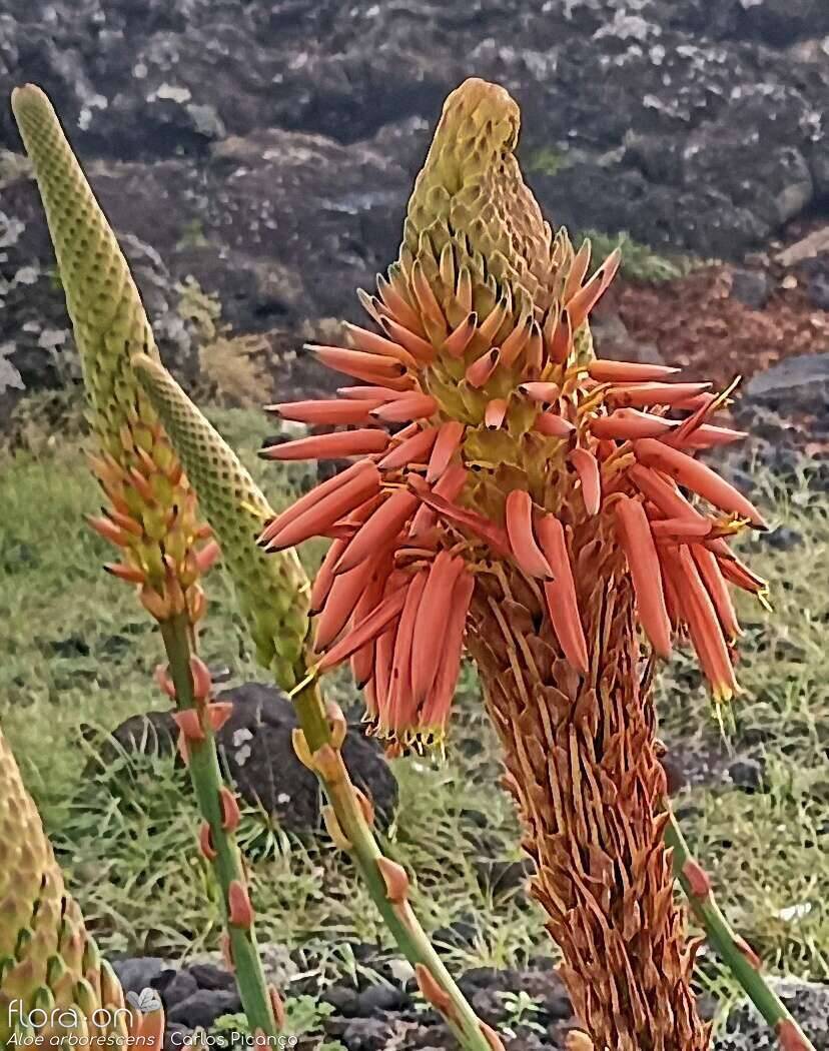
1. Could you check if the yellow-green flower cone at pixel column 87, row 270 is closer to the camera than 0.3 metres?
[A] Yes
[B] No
B
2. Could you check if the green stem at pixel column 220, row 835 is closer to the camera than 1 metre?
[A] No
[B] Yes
B
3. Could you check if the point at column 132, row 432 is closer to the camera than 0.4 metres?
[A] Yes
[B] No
B
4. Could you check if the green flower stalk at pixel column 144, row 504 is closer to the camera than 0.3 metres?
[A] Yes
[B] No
B
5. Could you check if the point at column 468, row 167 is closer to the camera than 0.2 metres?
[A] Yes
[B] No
B
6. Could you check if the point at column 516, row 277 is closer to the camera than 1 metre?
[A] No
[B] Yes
B
